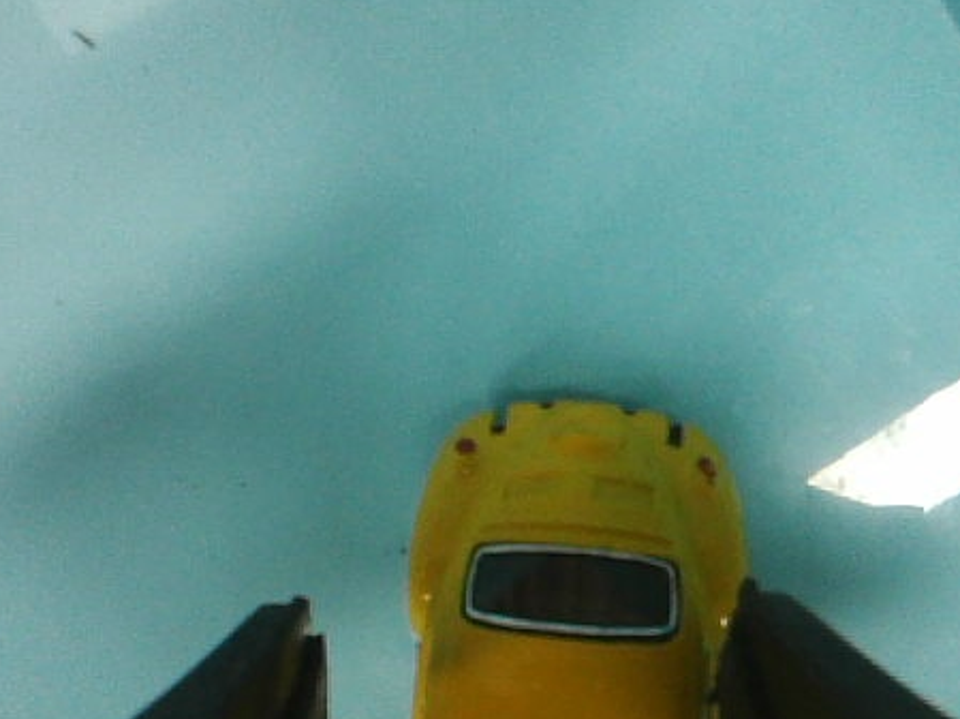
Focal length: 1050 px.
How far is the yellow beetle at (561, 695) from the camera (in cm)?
12.1
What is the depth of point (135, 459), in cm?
16.7
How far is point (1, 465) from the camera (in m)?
0.17
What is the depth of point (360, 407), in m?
0.16
